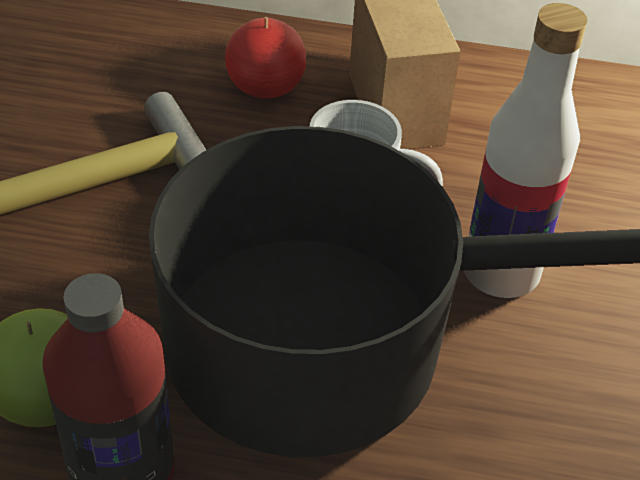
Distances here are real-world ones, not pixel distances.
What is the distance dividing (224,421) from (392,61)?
317 mm

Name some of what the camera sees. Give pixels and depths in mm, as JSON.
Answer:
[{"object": "pot", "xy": [320, 282], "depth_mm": 818}, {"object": "hammer", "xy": [110, 162], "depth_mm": 870}]

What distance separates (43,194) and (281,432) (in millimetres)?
292

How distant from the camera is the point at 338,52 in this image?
1.02 metres

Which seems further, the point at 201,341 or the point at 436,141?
the point at 436,141

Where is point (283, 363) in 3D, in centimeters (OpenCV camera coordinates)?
(-2.1, 7.2, 64.2)

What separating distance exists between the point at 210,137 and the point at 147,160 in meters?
0.07

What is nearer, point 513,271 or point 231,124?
point 513,271

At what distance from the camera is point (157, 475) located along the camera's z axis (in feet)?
2.20

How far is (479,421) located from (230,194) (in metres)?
0.24

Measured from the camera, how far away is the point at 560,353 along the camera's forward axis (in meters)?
0.79

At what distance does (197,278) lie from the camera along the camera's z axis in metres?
0.82

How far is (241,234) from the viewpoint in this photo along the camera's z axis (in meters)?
0.82

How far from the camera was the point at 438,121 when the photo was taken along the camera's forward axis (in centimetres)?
91.3

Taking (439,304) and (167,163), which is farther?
(167,163)

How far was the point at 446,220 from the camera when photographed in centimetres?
73.2

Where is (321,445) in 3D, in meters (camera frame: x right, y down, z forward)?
(0.001, 0.133, 0.710)

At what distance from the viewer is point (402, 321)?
0.80 meters
